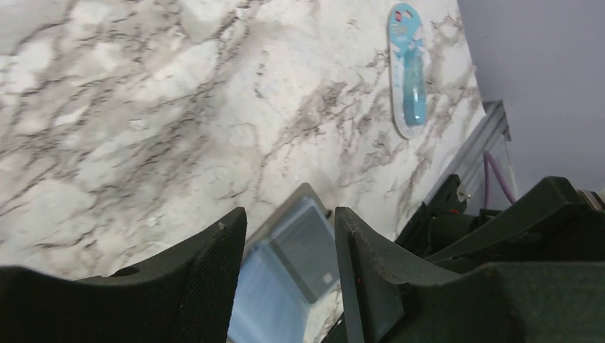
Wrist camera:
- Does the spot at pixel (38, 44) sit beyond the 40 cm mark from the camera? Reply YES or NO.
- NO.
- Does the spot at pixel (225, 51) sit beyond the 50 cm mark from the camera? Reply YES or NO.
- NO.
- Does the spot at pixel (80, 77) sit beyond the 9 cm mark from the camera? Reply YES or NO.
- YES.
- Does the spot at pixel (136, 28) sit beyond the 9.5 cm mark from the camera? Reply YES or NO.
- YES.
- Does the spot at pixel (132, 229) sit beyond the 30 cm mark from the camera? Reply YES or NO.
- NO.
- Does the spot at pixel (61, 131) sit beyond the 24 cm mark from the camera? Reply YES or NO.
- NO.
